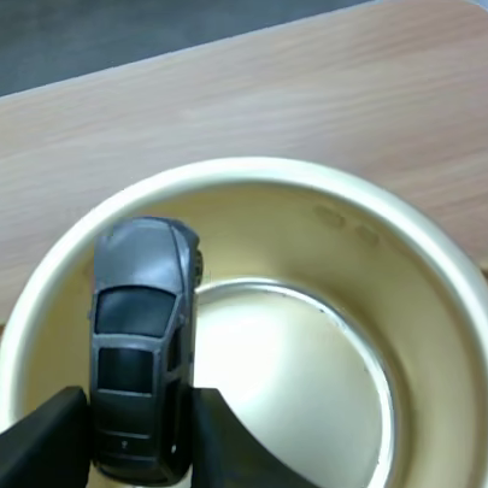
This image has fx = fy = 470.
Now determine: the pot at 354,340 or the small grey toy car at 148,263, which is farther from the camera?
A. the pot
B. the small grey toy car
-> A
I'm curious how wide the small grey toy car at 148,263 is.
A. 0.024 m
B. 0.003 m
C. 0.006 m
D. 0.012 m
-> A
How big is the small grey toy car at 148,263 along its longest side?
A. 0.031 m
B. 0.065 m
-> B
